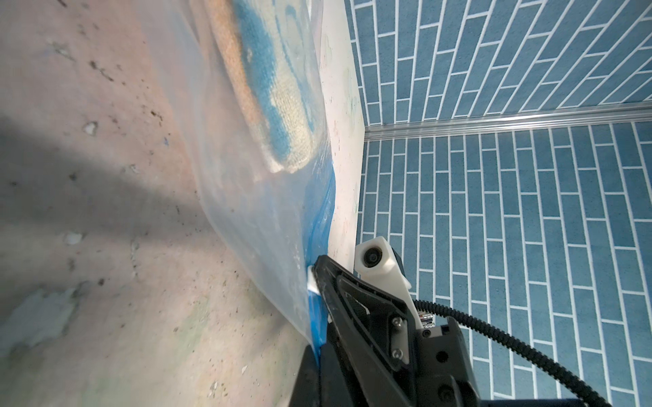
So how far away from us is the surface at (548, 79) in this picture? About 0.530 m from the camera.
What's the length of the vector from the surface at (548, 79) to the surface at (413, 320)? They're about 0.703 m apart.
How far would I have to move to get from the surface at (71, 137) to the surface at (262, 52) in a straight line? ~0.116 m
